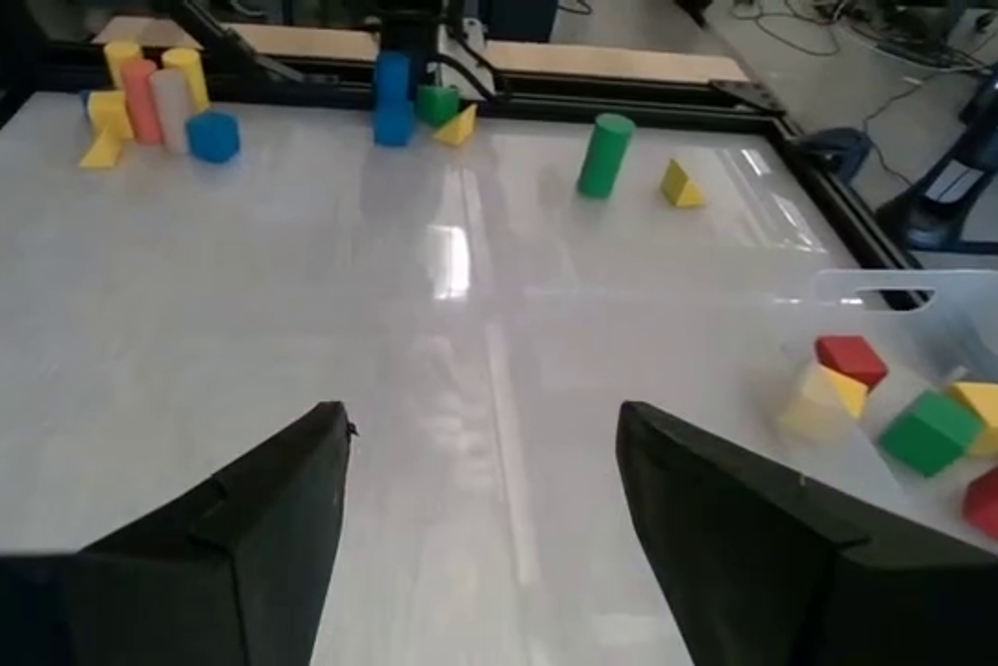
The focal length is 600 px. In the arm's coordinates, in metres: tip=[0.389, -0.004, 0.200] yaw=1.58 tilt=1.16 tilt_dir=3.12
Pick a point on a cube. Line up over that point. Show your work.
Cube: pixel (928, 435)
Going straight down, the gripper lands: below the image
Error right in the image ≈ 0.286 m
Error up in the image ≈ 0.134 m
Image right, in the arm's axes = (cos(yaw), sin(yaw)) = (cos(1.58), sin(1.58)) = (-0.009, 1.000)
Image up, in the arm's axes = (-sin(yaw), cos(yaw)) = (-1.000, -0.009)
Move = error right * image right + error up * image up = 0.286 * (-0.009, 1.000) + 0.134 * (-1.000, -0.009) = (-0.137, 0.285) m
New position = tip + move = (0.389, -0.004) + (-0.137, 0.285) = (0.252, 0.281) m
Length of the move = sqrt((-0.137)^2 + 0.285^2) = 0.316 m
Already lined up (within 0.02 m)? 0.316 >= 0.02, so no
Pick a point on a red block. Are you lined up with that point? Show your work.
Red block: pixel (847, 354)
Going straight down, the gripper lands: below the image
Error right in the image ≈ 0.258 m
Error up in the image ≈ 0.184 m
Image right, in the arm's axes = (cos(yaw), sin(yaw)) = (cos(1.58), sin(1.58)) = (-0.009, 1.000)
Image up, in the arm's axes = (-sin(yaw), cos(yaw)) = (-1.000, -0.009)
Move = error right * image right + error up * image up = 0.258 * (-0.009, 1.000) + 0.184 * (-1.000, -0.009) = (-0.186, 0.256) m
New position = tip + move = (0.389, -0.004) + (-0.186, 0.256) = (0.203, 0.252) m
Length of the move = sqrt((-0.186)^2 + 0.256^2) = 0.316 m
Lined up (within 0.02 m)? 0.316 >= 0.02, so no
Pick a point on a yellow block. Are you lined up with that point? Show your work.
Yellow block: pixel (982, 396)
Going straight down, the gripper lands: below the image
Error right in the image ≈ 0.325 m
Error up in the image ≈ 0.156 m
Image right, in the arm's axes = (cos(yaw), sin(yaw)) = (cos(1.58), sin(1.58)) = (-0.009, 1.000)
Image up, in the arm's axes = (-sin(yaw), cos(yaw)) = (-1.000, -0.009)
Move = error right * image right + error up * image up = 0.325 * (-0.009, 1.000) + 0.156 * (-1.000, -0.009) = (-0.159, 0.324) m
New position = tip + move = (0.389, -0.004) + (-0.159, 0.324) = (0.230, 0.320) m
Length of the move = sqrt((-0.159)^2 + 0.324^2) = 0.361 m
Lined up (within 0.02 m)? 0.361 >= 0.02, so no
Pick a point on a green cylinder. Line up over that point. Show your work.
Green cylinder: pixel (612, 135)
Going straight down, the gripper lands: below the image
Error right in the image ≈ 0.152 m
Error up in the image ≈ 0.386 m
Image right, in the arm's axes = (cos(yaw), sin(yaw)) = (cos(1.58), sin(1.58)) = (-0.009, 1.000)
Image up, in the arm's axes = (-sin(yaw), cos(yaw)) = (-1.000, -0.009)
Move = error right * image right + error up * image up = 0.152 * (-0.009, 1.000) + 0.386 * (-1.000, -0.009) = (-0.387, 0.149) m
New position = tip + move = (0.389, -0.004) + (-0.387, 0.149) = (0.002, 0.145) m
Length of the move = sqrt((-0.387)^2 + 0.149^2) = 0.415 m
Already lined up (within 0.02 m)? 0.415 >= 0.02, so no
